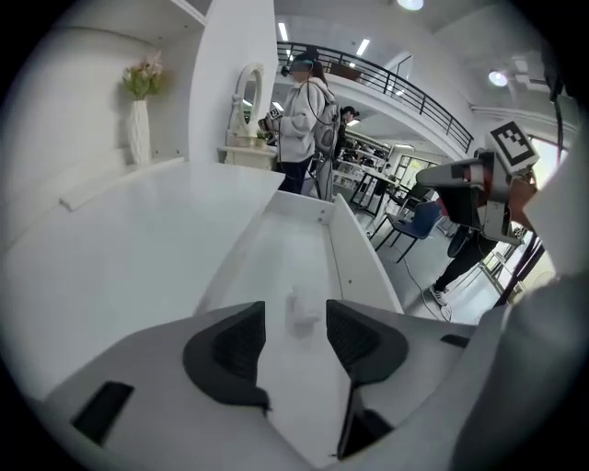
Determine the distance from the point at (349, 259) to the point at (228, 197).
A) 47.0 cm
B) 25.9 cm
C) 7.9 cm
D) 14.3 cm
B)

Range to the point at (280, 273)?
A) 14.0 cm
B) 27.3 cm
B)

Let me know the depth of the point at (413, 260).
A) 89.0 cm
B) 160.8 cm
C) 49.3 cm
B)

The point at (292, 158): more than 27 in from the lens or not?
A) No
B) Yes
B)

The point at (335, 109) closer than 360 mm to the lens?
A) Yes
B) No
B)

